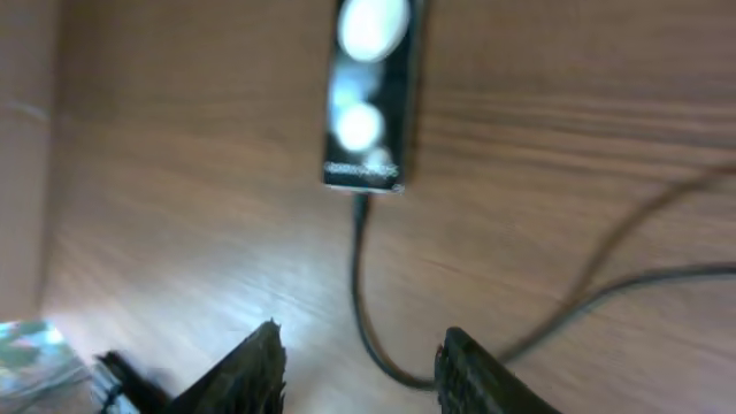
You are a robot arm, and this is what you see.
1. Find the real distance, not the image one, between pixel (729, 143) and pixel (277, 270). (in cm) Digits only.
29.6
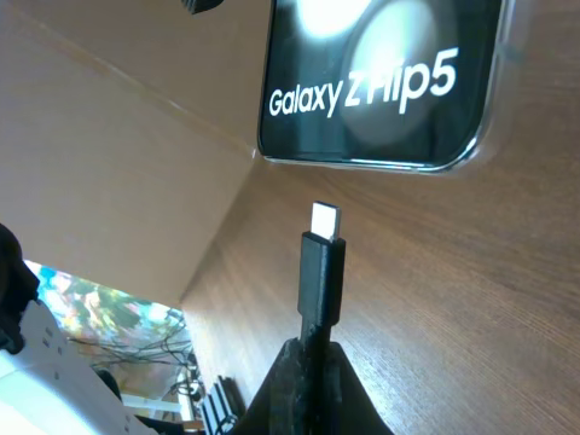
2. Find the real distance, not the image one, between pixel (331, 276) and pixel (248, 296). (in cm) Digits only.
59.2
